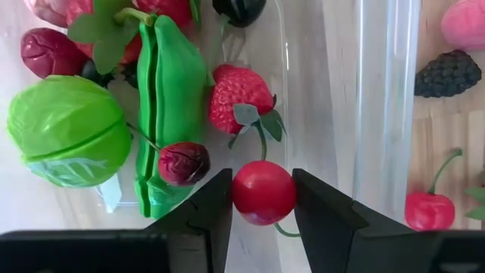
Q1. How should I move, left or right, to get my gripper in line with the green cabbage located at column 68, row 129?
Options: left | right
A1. left

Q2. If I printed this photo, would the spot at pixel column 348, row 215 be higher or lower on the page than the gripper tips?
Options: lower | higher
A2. lower

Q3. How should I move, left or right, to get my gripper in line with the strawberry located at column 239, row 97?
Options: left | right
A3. left

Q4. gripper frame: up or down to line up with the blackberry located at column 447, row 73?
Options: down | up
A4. up

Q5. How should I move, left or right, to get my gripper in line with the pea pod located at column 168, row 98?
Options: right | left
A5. left

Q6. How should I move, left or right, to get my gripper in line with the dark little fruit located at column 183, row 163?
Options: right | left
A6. left

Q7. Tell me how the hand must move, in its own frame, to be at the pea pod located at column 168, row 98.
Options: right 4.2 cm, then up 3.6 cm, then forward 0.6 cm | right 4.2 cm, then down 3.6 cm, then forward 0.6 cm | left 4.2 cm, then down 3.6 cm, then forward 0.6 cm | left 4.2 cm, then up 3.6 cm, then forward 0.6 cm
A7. left 4.2 cm, then up 3.6 cm, then forward 0.6 cm

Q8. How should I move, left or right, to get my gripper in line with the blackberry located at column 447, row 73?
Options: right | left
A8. right

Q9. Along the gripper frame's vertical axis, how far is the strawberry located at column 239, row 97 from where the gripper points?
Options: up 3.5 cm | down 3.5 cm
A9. up 3.5 cm

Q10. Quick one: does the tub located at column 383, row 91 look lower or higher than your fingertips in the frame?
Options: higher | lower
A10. higher

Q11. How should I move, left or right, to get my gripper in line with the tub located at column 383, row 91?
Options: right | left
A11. right

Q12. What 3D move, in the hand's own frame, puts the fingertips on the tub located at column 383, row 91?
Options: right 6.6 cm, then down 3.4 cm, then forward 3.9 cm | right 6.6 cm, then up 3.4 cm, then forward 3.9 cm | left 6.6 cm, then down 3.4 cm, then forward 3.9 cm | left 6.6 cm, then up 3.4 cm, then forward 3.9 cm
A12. right 6.6 cm, then up 3.4 cm, then forward 3.9 cm

